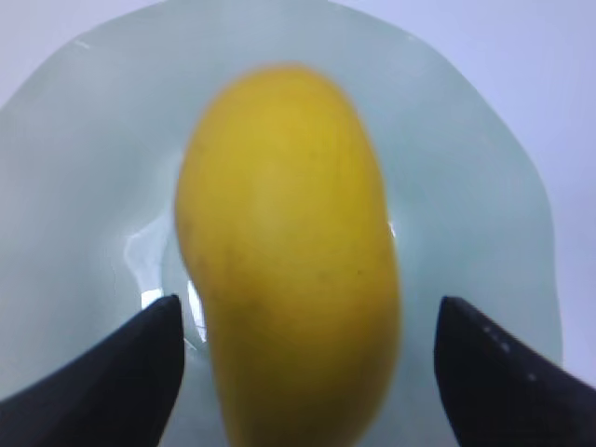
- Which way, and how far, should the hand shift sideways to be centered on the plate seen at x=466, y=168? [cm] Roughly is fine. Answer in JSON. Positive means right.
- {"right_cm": 6}
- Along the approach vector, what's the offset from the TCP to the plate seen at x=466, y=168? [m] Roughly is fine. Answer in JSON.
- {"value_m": 0.07}
